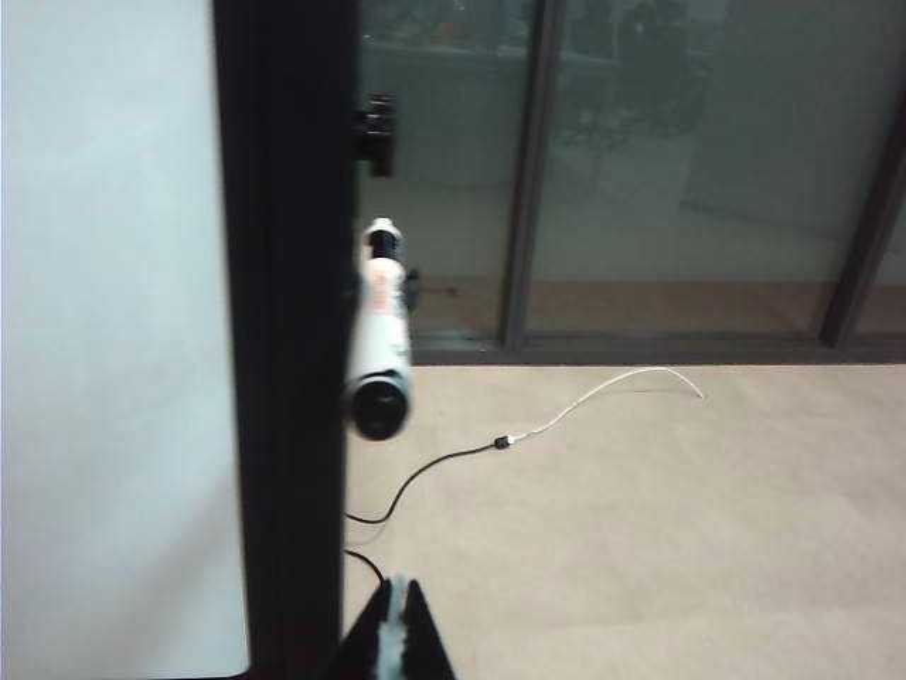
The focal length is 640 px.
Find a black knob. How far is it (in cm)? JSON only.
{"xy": [373, 131], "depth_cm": 17.1}
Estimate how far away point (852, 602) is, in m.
1.249
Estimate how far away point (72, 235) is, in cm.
18.4
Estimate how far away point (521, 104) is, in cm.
160.3
